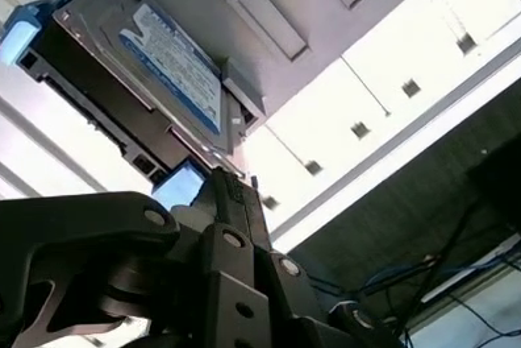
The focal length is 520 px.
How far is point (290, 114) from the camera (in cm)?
34.4
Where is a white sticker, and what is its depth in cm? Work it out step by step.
Location: (161, 45)
Endpoints: (134, 19), (220, 106)
Apparent size = sqrt((220 - 134)**2 + (106 - 19)**2) = 122 px
Actual size ~ 5.7 cm
Distance from the camera = focal length * actual size / apparent size = 520 * 5.7 / 122 = 24.3 cm
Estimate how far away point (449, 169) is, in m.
1.228
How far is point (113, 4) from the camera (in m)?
0.229
